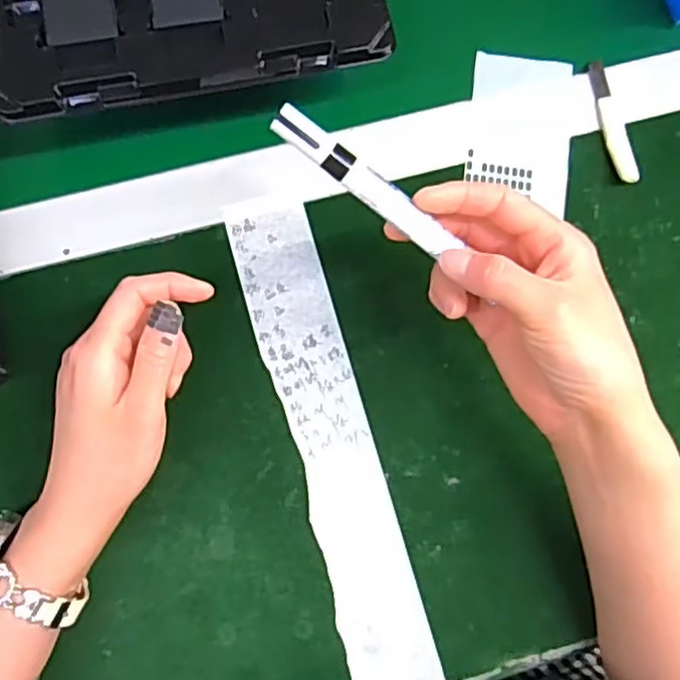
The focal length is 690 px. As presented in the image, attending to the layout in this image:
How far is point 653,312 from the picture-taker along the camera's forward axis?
437 millimetres

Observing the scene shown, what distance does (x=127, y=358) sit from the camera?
0.346 m

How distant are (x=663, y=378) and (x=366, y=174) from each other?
0.240 m

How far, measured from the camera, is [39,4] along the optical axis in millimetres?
363

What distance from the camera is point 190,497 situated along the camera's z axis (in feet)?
1.305

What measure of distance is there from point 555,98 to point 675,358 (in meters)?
0.183

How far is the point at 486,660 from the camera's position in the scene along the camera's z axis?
399mm

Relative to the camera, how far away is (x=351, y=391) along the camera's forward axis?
41.5cm

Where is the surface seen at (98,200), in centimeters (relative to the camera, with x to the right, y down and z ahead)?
(-15.2, -8.8, 42.1)

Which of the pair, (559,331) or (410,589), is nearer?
(559,331)

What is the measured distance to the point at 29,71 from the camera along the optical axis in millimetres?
351

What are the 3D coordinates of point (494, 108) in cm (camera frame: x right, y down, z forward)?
(10.1, -15.2, 44.8)

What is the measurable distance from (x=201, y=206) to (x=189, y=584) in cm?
22.4

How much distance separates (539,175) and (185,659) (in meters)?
0.359

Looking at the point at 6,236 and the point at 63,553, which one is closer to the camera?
the point at 63,553

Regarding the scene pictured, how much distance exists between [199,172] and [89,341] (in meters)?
0.141

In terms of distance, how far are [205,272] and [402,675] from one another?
10.19 inches

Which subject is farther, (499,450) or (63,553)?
(499,450)

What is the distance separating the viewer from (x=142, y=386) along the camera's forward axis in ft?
1.122

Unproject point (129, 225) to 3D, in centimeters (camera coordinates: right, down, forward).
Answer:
(-13.2, -7.2, 41.9)

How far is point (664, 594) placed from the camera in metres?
0.346
